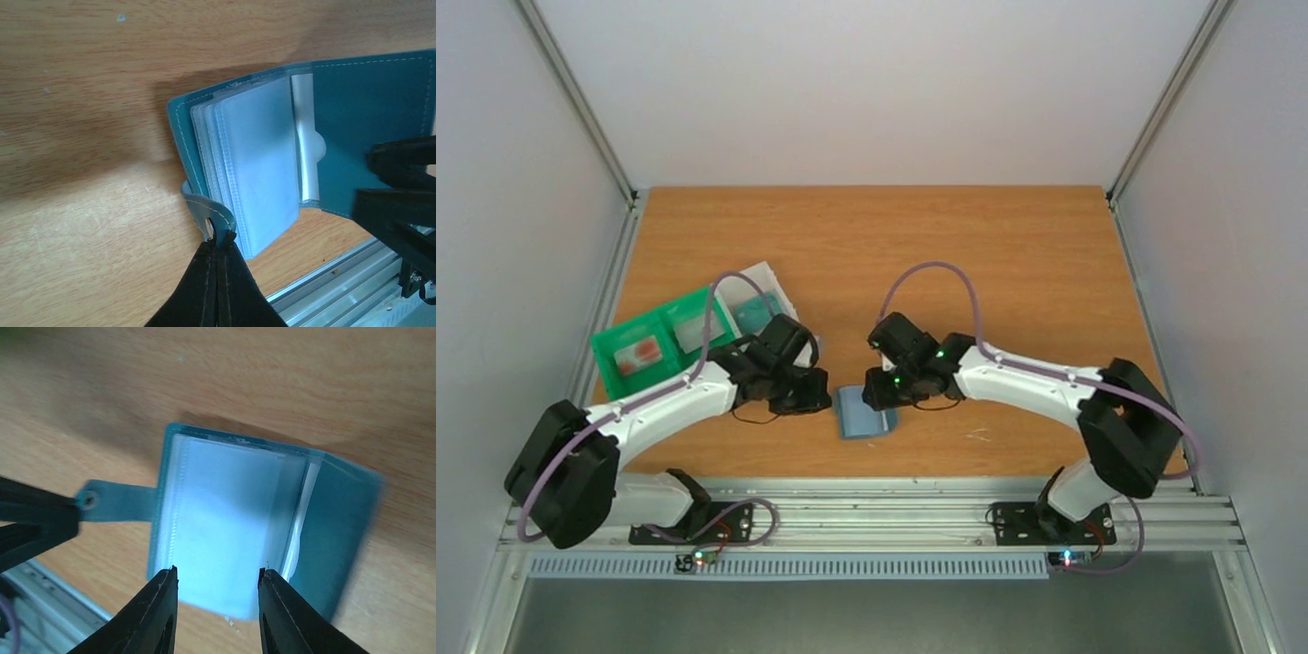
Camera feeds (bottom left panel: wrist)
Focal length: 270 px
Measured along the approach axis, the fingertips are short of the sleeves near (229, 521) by 47 mm.
